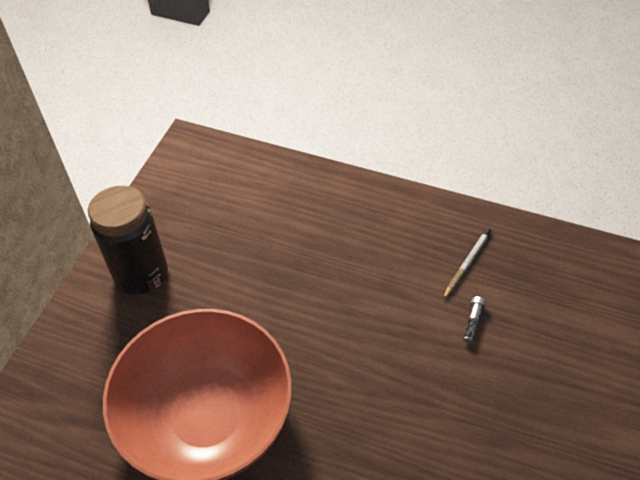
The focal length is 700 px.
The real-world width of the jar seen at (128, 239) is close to 5.8 cm.
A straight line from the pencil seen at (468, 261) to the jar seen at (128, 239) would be 37.3 cm long.
